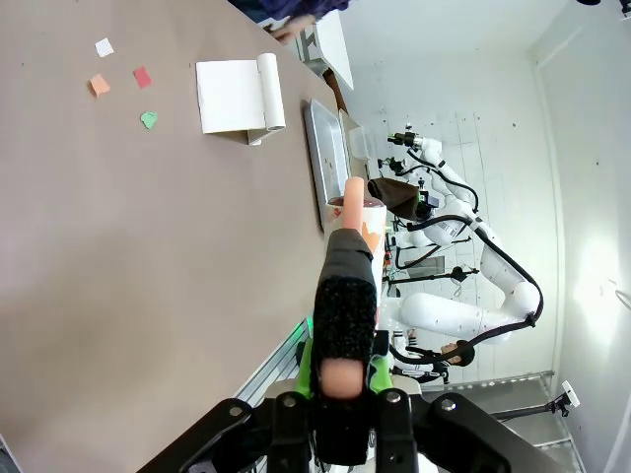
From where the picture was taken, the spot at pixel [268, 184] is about 24 inches away.
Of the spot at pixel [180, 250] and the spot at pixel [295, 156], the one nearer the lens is the spot at pixel [180, 250].
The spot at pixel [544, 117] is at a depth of 129 inches.
